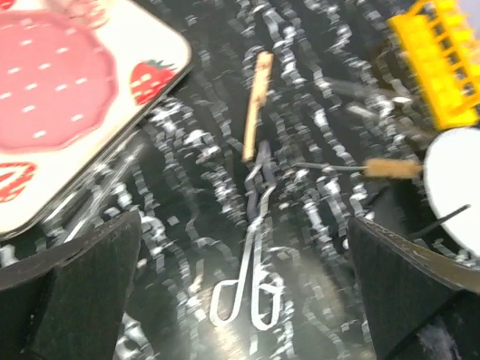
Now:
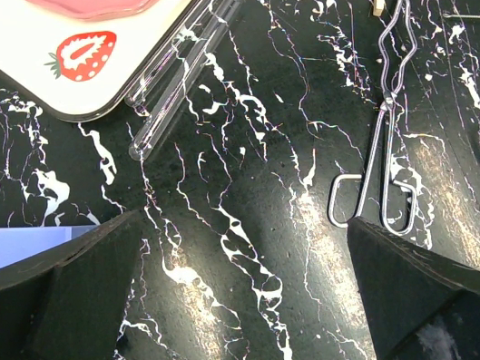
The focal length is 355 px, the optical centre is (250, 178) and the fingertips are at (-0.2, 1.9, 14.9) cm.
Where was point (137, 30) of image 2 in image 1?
[57, 162]
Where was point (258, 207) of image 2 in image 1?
[153, 310]
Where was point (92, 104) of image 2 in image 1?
[9, 224]
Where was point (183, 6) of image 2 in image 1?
[99, 147]
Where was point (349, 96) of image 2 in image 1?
[228, 219]
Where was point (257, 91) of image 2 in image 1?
[158, 214]
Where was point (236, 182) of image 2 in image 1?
[136, 290]
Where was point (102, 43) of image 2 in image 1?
[23, 171]
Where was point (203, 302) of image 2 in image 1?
out of view
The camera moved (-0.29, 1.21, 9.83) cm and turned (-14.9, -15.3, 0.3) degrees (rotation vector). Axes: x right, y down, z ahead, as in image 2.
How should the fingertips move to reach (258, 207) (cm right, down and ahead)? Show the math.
Same point in image 1: (153, 310)
Lens distortion: small
Corrected for the turn = (153, 310) rotated by (14.9, 15.3, -0.3) degrees = (254, 209)
Shift in x = 254 - 258 = -4 px, too small to triangulate
Depth by eye ~ 31.6 cm
Right of the camera = (x - centre x) * depth / focal length = (258 - 250) * 31.6 / 355 = 0.7 cm
Down from the camera = (y - centre y) * depth / focal length = (207 - 178) * 31.6 / 355 = 2.6 cm
From the fingertips = (right, down, depth) - fingertips = (0.7, 2.6, 31.6) - (-0.2, 1.9, 14.9) = (0.9, 0.7, 16.7) cm
Is that point where the fingertips would close? no
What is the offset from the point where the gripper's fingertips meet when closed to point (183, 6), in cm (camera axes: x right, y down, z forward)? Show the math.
Same point in image 1: (99, 147)
Lens distortion: small
Corrected for the turn = (99, 147) rotated by (14.9, 15.3, -0.3) degrees = (197, 56)
Shift in y = 56 - 6 = 50 px
Pixels from centre = 56 - 178 = -122 px
Depth = (focal length * move down - pixels from centre * move ahead) / shift = (355 * 1.21 - (-122) * 9.83) / 50 = (429.55 - (-1199.26)) / 50 = 1628.81 / 50 = 32.6 cm
Right of the camera = (x - centre x) * depth / focal length = (183 - 250) * 32.6 / 355 = -6.2 cm
Down from the camera = (y - centre y) * depth / focal length = (6 - 178) * 32.6 / 355 = -15.8 cm
From the fingertips = (right, down, depth) - fingertips = (-6.2, -15.8, 32.6) - (-0.2, 1.9, 14.9) = (-6.0, -17.7, 17.7) cm
Is that point where the fingertips would close? no
